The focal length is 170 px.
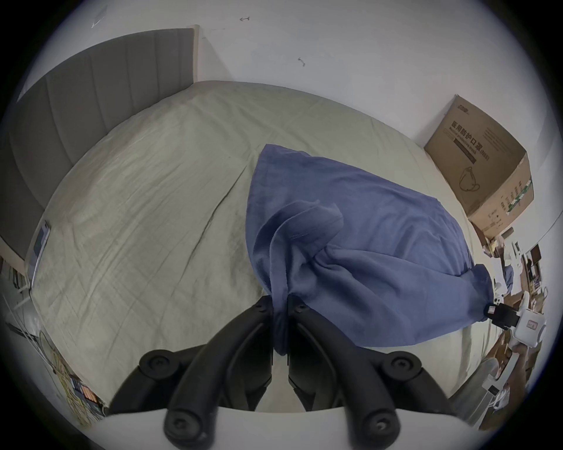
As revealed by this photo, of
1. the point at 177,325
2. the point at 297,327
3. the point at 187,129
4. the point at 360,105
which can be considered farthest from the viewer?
the point at 360,105

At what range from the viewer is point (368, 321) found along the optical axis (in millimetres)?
149

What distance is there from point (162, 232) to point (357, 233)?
26.9 centimetres

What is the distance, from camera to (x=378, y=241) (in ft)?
0.755

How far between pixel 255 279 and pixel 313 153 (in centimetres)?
27.8

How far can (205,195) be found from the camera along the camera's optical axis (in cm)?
22.0

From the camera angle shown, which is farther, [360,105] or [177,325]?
[360,105]

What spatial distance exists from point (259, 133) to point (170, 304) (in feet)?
1.175

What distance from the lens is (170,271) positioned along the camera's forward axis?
0.156m

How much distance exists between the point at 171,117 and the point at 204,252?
448 millimetres

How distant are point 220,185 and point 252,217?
0.076 meters

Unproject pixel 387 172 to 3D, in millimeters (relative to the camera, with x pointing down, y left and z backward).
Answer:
(-141, -279, -370)

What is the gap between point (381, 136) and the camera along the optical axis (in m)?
0.544

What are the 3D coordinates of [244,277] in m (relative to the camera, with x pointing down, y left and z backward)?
(0.056, 0.041, -0.172)

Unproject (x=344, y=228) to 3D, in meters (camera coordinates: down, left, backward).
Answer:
(0.005, -0.091, -0.230)

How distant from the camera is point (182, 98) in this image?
0.445 metres

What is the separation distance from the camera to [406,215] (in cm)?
27.9

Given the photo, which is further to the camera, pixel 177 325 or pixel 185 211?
pixel 185 211

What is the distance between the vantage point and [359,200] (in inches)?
10.64

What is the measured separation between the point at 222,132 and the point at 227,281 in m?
0.315

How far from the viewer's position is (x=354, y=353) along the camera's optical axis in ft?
0.160

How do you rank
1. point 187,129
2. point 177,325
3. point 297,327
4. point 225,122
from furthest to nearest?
point 225,122
point 187,129
point 177,325
point 297,327

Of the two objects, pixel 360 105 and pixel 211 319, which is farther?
pixel 360 105
